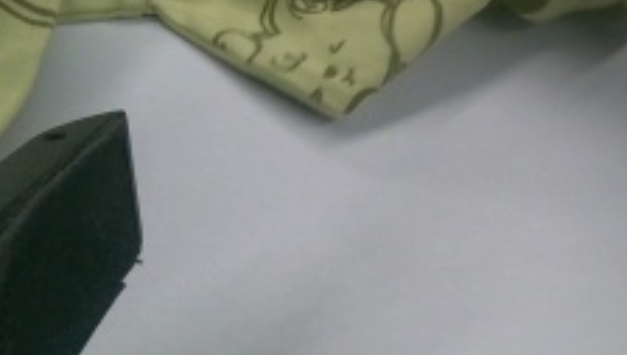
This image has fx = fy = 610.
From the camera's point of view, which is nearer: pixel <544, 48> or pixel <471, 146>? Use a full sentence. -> Of the two, pixel <544, 48> and pixel <471, 146>, the one nearest the camera is pixel <471, 146>.
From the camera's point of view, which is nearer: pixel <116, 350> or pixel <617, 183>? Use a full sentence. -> Of the two, pixel <116, 350> and pixel <617, 183>, the one nearest the camera is pixel <116, 350>.
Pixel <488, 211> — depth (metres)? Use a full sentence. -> The depth of pixel <488, 211> is 0.195 m.
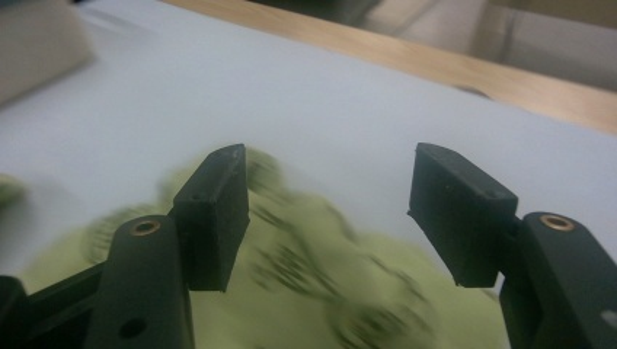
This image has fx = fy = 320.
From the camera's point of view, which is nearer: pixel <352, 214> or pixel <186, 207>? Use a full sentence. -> Of the two, pixel <352, 214> and pixel <186, 207>, the one nearest the camera is pixel <186, 207>.
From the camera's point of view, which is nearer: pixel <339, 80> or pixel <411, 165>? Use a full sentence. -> Of the two, pixel <339, 80> and pixel <411, 165>, the one nearest the camera is pixel <411, 165>.
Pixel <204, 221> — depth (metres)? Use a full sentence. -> The depth of pixel <204, 221> is 0.074 m.
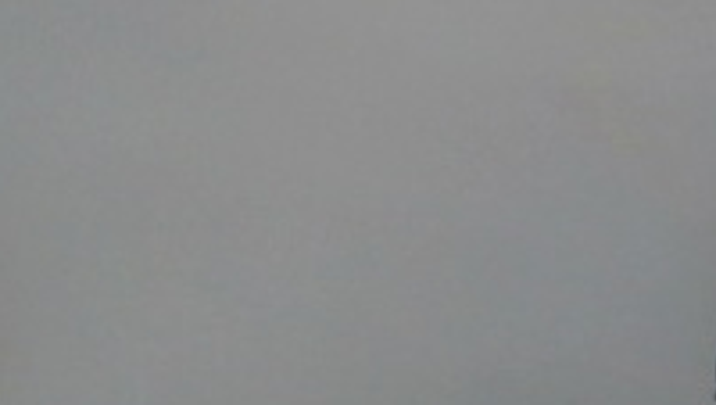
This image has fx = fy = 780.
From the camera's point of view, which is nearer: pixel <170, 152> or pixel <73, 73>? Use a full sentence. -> Of the two, pixel <170, 152> and pixel <73, 73>, the one nearest the camera is pixel <170, 152>.
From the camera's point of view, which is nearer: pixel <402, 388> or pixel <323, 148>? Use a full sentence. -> Of the two, pixel <402, 388> and pixel <323, 148>, the one nearest the camera is pixel <402, 388>.
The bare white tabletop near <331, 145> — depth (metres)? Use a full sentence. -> The depth of the bare white tabletop near <331, 145> is 0.292 m.
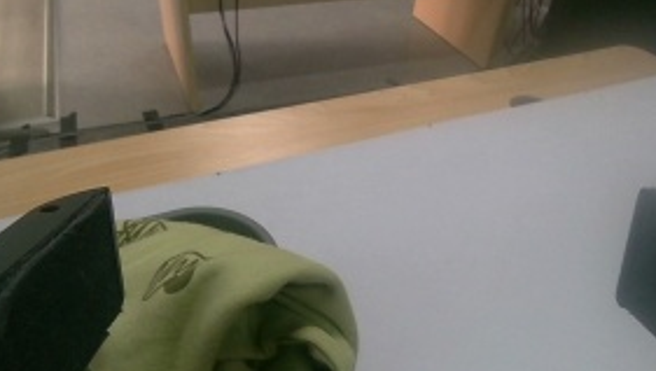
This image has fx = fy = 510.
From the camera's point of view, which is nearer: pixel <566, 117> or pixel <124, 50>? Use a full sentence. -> Of the two, pixel <566, 117> and pixel <124, 50>, the one nearest the camera is pixel <566, 117>.
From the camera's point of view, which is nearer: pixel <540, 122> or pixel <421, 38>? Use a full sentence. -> Of the two, pixel <540, 122> and pixel <421, 38>, the one nearest the camera is pixel <540, 122>.
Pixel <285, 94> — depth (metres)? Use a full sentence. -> The depth of pixel <285, 94> is 1.781 m.
